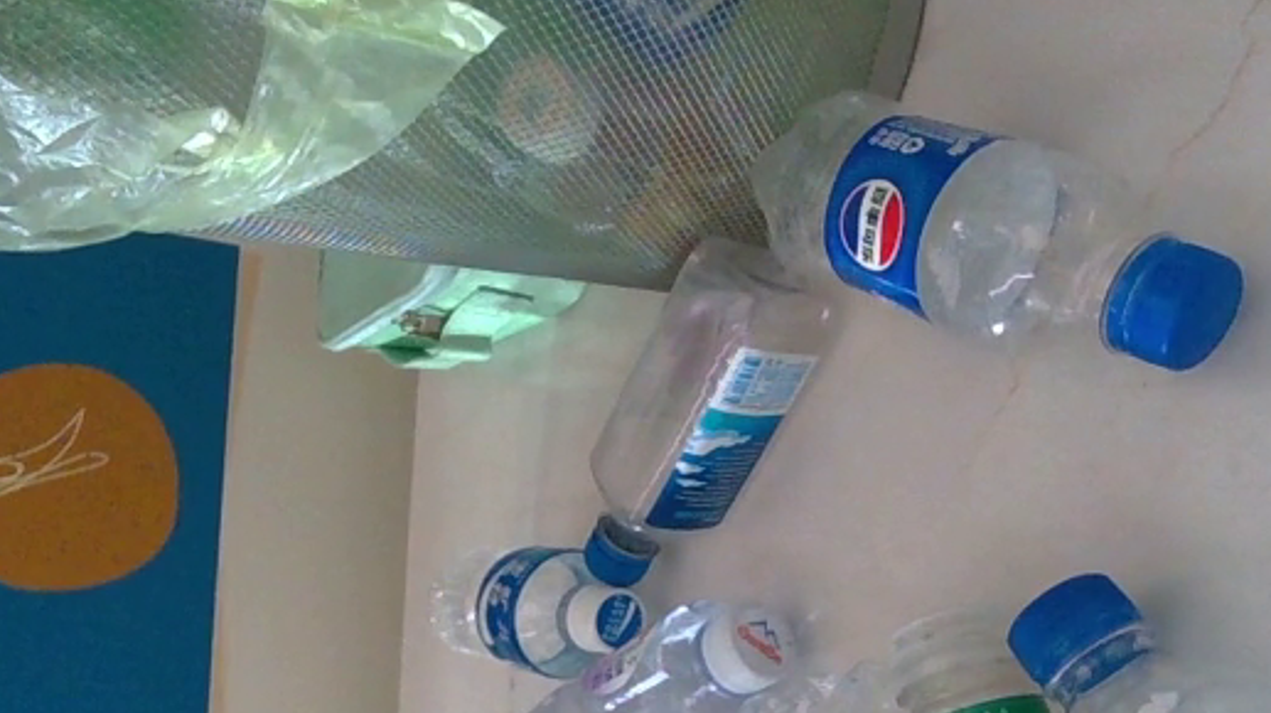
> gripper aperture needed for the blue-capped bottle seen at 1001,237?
Around 2.1 inches across.
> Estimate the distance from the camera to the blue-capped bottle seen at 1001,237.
Depth: 9.9 inches.
